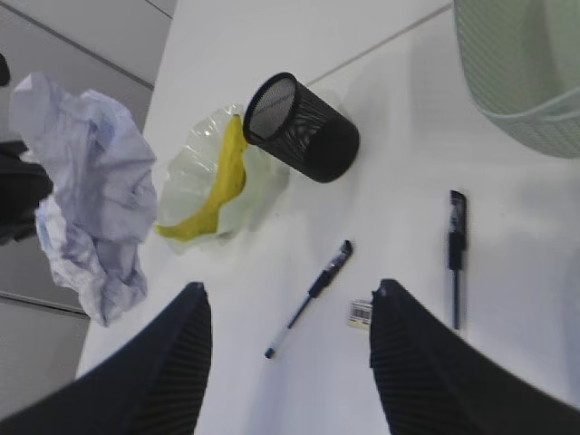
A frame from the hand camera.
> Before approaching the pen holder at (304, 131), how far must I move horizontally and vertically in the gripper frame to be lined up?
Right: 2.3cm, then down: 4.9cm
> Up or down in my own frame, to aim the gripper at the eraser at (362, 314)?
Down
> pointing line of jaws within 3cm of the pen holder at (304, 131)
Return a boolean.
False
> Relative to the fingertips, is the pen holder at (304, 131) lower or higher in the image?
Higher
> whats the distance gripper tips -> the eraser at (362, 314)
30.3cm
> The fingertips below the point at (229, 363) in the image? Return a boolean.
False
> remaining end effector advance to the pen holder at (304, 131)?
33.4cm
